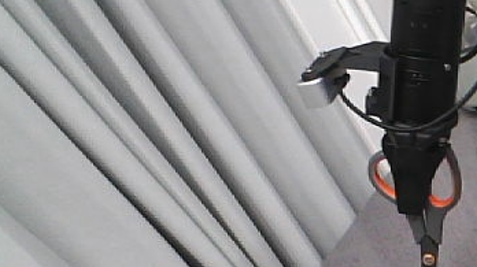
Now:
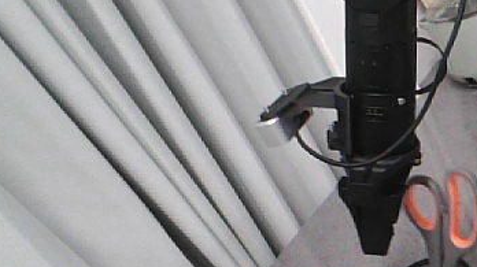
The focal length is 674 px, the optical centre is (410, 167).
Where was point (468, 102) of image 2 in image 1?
out of view
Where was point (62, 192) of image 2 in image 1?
[97, 240]
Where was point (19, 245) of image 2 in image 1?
out of view
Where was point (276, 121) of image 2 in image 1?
moved
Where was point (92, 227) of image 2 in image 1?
out of view
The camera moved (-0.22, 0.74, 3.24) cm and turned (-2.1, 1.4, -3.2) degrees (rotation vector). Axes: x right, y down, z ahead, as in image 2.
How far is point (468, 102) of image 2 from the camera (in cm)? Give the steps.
Same point in image 1: out of view, so can't triangulate
Depth by eye ≈ 113.0 cm
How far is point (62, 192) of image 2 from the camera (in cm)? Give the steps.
Same point in image 1: (97, 240)
Lens distortion: small
Without the rotation = (97, 240) rotated by (2.1, -1.4, 3.2) degrees = (75, 198)
Disparity in x = 75 - 62 = 13 px
Pixels from centre = 75 - 410 = -335 px
Depth = (focal length * move right - pixels from centre * move ahead) / disparity = (674 * (-0.22) - (-335) * 3.24) / 13 = (-148.28 - (-1085.4)) / 13 = 937.12 / 13 = 72.1 cm
